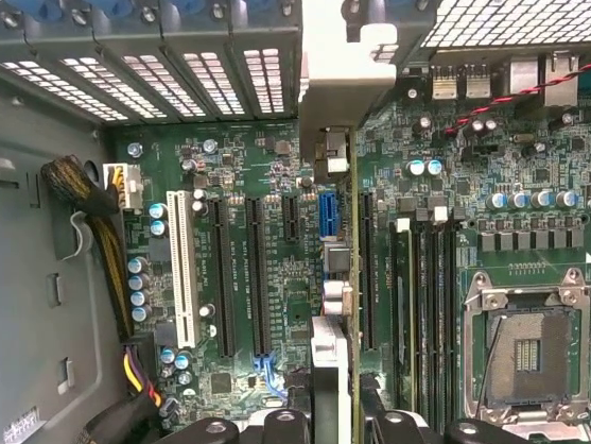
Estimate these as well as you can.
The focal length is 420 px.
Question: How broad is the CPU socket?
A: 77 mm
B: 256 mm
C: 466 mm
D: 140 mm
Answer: A: 77 mm

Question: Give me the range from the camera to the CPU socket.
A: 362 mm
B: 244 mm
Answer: B: 244 mm

